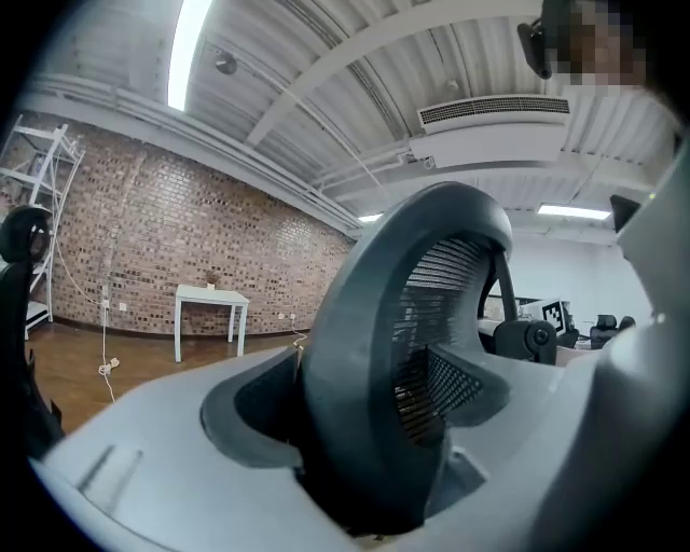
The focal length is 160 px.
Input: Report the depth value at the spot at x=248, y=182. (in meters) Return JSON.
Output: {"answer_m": 2.26}
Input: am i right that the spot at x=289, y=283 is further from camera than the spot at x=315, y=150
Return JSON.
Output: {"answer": true}
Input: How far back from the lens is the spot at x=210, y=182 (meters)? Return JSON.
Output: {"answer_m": 1.83}
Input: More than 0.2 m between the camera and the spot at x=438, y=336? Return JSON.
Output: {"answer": false}
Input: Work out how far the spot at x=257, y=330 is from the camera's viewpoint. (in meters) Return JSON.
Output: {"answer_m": 2.55}
